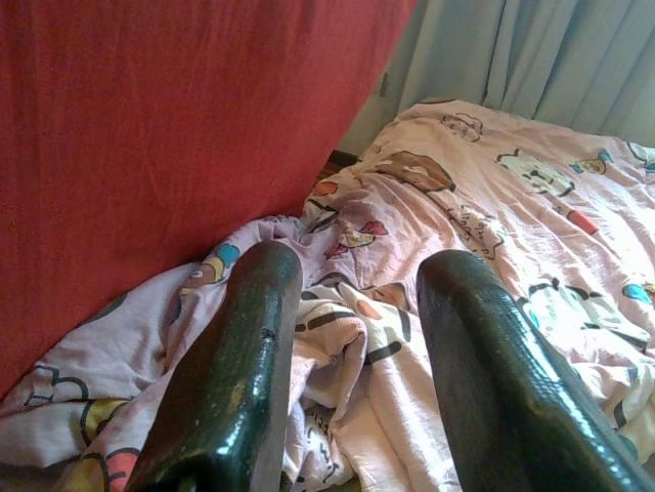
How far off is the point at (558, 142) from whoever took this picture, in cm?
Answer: Close to 106.4cm.
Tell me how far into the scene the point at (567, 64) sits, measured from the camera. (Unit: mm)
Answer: It's 1159mm away.
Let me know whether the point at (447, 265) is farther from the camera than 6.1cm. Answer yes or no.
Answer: yes
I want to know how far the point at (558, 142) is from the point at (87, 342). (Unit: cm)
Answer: Roughly 113.5cm.
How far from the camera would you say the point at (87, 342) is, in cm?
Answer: Maybe 35.1cm.
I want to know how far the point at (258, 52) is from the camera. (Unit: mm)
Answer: Maybe 302mm.
